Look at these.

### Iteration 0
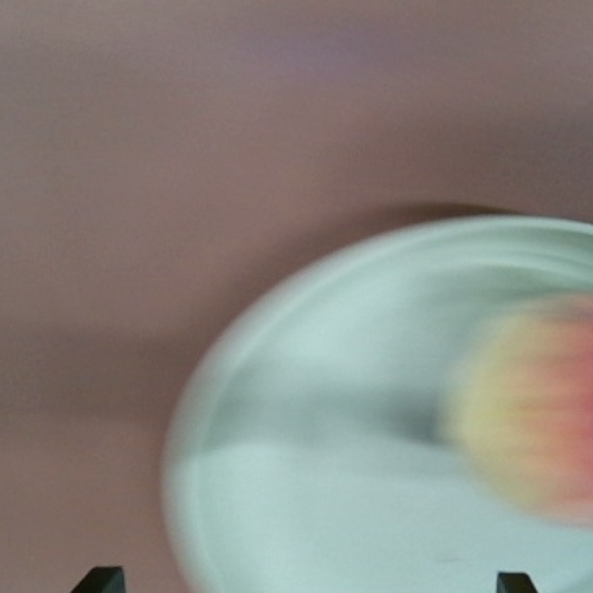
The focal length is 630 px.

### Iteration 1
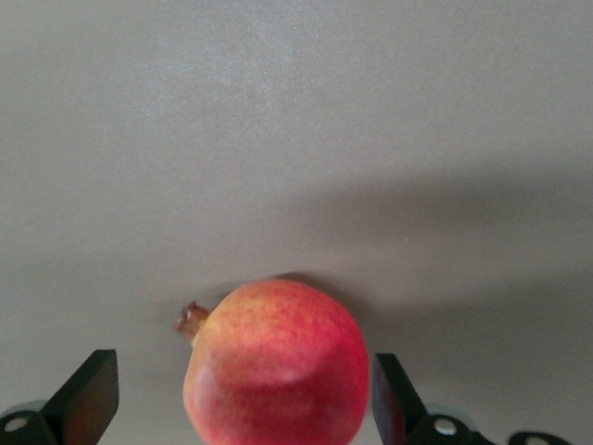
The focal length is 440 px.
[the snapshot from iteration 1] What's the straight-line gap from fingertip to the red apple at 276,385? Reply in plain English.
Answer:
It measures 1.3 cm.
